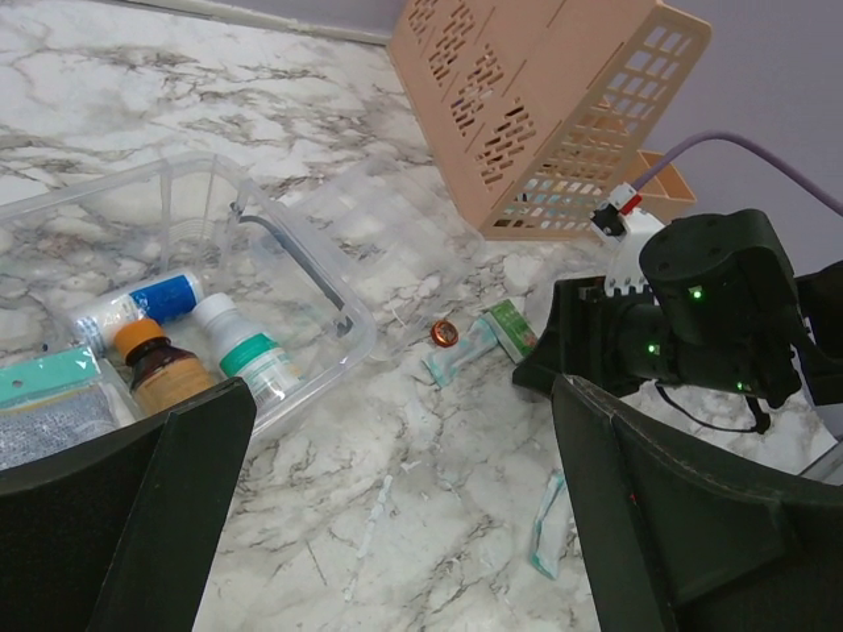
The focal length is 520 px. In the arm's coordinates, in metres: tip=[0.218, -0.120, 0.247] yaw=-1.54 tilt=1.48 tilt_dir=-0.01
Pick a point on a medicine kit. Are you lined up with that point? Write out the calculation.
Medicine kit: at (335, 279)
Going straight down, the gripper lands at: (255, 543)
Offset right in the image: about 0.008 m
Offset up in the image: about 0.144 m
Image right, in the arm's axes = (cos(yaw), sin(yaw)) = (cos(-1.54), sin(-1.54)) = (0.031, -1.000)
Image up, in the arm's axes = (-sin(yaw), cos(yaw)) = (1.000, 0.031)
Move = offset right * image right + offset up * image up = 0.008 * (0.031, -1.000) + 0.144 * (1.000, 0.031) = (0.144, -0.004) m
Goal = tip + move = (0.218, -0.120) + (0.144, -0.004) = (0.362, -0.124) m
Distance to move = sqrt(0.144^2 + (-0.004)^2) = 0.144 m
Lined up (within 0.02 m)? 0.144 >= 0.02, so no
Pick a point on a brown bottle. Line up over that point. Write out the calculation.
Brown bottle: at (167, 374)
Going straight down, the gripper lands at: (255, 543)
Offset right in the image: about -0.075 m
Offset up in the image: about 0.082 m
Image right, in the arm's axes = (cos(yaw), sin(yaw)) = (cos(-1.54), sin(-1.54)) = (0.031, -1.000)
Image up, in the arm's axes = (-sin(yaw), cos(yaw)) = (1.000, 0.031)
Move = offset right * image right + offset up * image up = -0.075 * (0.031, -1.000) + 0.082 * (1.000, 0.031) = (0.080, 0.078) m
Goal = tip + move = (0.218, -0.120) + (0.080, 0.078) = (0.298, -0.042) m
Distance to move = sqrt(0.080^2 + 0.078^2) = 0.112 m
Lined up already (within 0.02 m)? 0.112 >= 0.02, so no
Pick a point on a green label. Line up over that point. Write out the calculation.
Green label: at (256, 345)
Going straight down, the gripper lands at: (255, 543)
Offset right in the image: about -0.028 m
Offset up in the image: about 0.114 m
Image right, in the arm's axes = (cos(yaw), sin(yaw)) = (cos(-1.54), sin(-1.54)) = (0.031, -1.000)
Image up, in the arm's axes = (-sin(yaw), cos(yaw)) = (1.000, 0.031)
Move = offset right * image right + offset up * image up = -0.028 * (0.031, -1.000) + 0.114 * (1.000, 0.031) = (0.113, 0.032) m
Goal = tip + move = (0.218, -0.120) + (0.113, 0.032) = (0.331, -0.088) m
Distance to move = sqrt(0.113^2 + 0.032^2) = 0.117 m
Lined up already (within 0.02 m)? 0.117 >= 0.02, so no
